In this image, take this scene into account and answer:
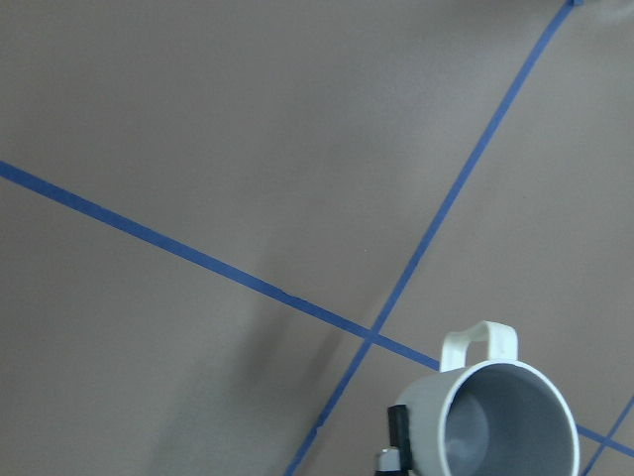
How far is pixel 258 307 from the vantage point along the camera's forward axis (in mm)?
388

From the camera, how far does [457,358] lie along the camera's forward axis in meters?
0.299

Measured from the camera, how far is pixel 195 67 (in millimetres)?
330

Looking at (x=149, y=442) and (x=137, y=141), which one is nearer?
(x=137, y=141)

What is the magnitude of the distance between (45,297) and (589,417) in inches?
23.43

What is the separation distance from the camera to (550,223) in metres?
0.463

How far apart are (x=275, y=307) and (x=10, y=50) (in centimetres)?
26.2

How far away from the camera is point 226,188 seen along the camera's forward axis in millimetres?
357

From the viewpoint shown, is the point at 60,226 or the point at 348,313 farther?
the point at 348,313

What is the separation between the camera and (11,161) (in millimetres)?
309

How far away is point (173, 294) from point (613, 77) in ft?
1.497

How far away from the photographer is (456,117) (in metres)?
0.402

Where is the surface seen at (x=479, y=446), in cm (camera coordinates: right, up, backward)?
(9.6, -12.2, -27.2)

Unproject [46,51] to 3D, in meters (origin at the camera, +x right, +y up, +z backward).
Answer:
(-0.178, 0.124, -0.300)

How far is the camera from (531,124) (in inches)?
16.86

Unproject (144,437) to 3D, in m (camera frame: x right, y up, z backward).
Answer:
(-0.144, -0.165, -0.383)

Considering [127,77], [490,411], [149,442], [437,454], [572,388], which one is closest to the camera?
[437,454]

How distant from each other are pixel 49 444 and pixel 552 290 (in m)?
0.488

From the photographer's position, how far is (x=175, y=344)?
1.224 feet

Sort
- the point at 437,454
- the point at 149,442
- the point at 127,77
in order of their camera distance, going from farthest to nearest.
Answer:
the point at 149,442
the point at 127,77
the point at 437,454

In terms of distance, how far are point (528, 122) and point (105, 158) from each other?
364 millimetres

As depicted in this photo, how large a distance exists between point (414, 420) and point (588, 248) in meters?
0.353
